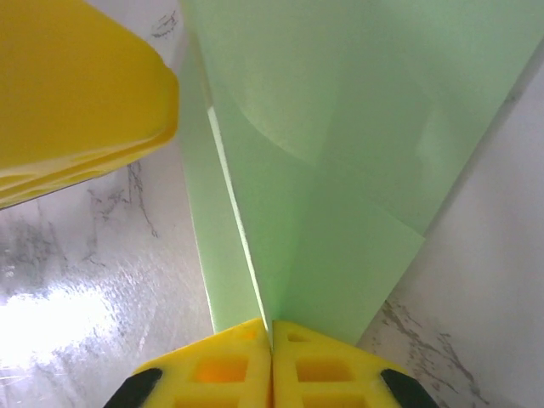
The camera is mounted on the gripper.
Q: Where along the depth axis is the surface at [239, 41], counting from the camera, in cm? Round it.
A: 10 cm
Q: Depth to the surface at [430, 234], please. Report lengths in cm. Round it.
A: 7 cm
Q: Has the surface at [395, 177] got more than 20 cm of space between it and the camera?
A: no
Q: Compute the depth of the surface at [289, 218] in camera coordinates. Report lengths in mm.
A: 92 mm
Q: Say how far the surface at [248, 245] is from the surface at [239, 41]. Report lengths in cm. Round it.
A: 6 cm
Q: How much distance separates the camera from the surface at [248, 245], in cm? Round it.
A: 10 cm
